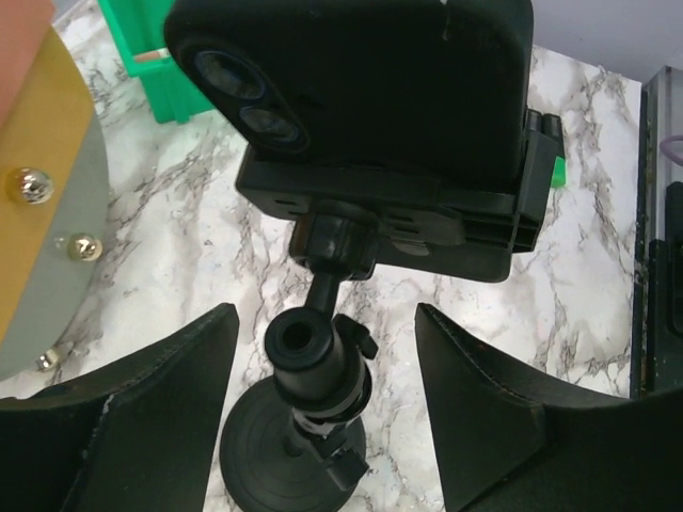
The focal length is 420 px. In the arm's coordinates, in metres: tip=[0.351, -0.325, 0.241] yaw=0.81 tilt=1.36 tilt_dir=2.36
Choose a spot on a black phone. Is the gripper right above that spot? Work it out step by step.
Black phone: pixel (397, 90)
Going straight down, the gripper lands at: (326, 314)
Error right in the picture: about 0.008 m
Error up in the picture: about 0.012 m
Picture right, in the arm's axes = (cos(yaw), sin(yaw)) = (cos(0.81), sin(0.81)) = (0.689, 0.724)
Picture up, in the arm's axes = (-sin(yaw), cos(yaw)) = (-0.724, 0.689)
Move = error right * picture right + error up * picture up = 0.008 * (0.689, 0.724) + 0.012 * (-0.724, 0.689) = (-0.003, 0.014) m
New position = tip + move = (0.351, -0.325) + (-0.003, 0.014) = (0.348, -0.311) m
Length of the move = sqrt((-0.003)^2 + 0.014^2) = 0.014 m
Lined up (within 0.02 m)? 0.014 < 0.02, so yes
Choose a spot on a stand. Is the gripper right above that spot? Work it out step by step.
Stand: pixel (271, 474)
Going straight down, the gripper lands at: (326, 314)
Error right in the picture: about -0.026 m
Error up in the picture: about -0.048 m
Picture right, in the arm's axes = (cos(yaw), sin(yaw)) = (cos(0.81), sin(0.81)) = (0.689, 0.724)
Picture up, in the arm's axes = (-sin(yaw), cos(yaw)) = (-0.724, 0.689)
Move = error right * picture right + error up * picture up = -0.026 * (0.689, 0.724) + (-0.048) * (-0.724, 0.689) = (0.017, -0.052) m
New position = tip + move = (0.351, -0.325) + (0.017, -0.052) = (0.368, -0.377) m
Length of the move = sqrt(0.017^2 + (-0.052)^2) = 0.055 m
Lined up (within 0.02 m)? 0.055 >= 0.02, so no
